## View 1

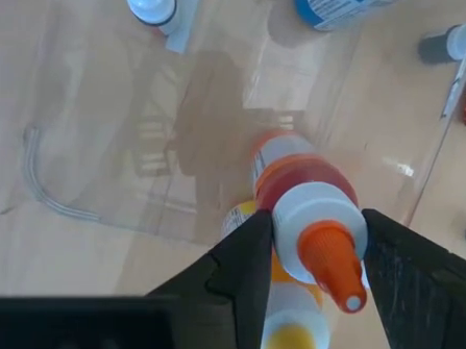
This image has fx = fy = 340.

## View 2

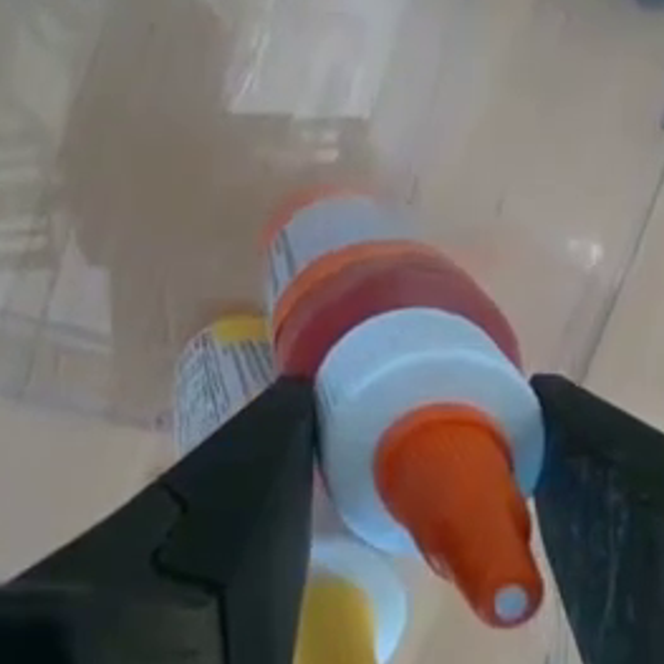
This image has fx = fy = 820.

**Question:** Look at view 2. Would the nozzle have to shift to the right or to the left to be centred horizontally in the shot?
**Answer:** Left

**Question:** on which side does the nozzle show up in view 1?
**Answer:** Right

